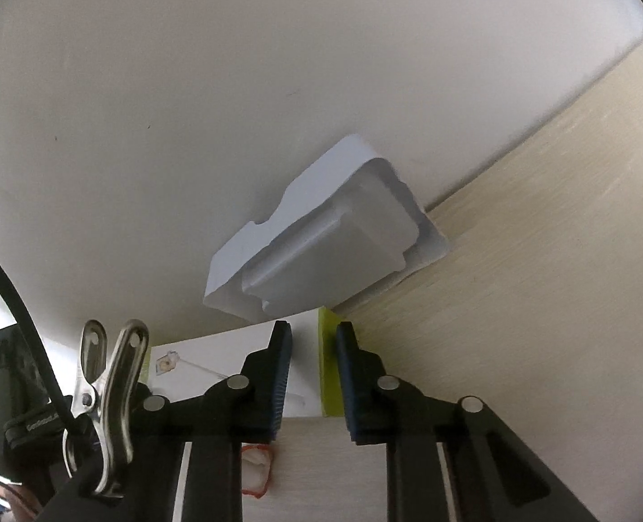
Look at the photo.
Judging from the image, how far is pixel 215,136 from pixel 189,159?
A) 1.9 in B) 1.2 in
B) 1.2 in
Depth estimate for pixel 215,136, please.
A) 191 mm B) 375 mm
A) 191 mm
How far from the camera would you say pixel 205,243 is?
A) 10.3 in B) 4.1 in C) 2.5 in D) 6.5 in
A) 10.3 in
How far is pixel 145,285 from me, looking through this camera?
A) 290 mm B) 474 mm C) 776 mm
A) 290 mm
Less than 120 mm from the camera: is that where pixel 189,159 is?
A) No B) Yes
A) No
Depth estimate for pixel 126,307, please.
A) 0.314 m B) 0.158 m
A) 0.314 m
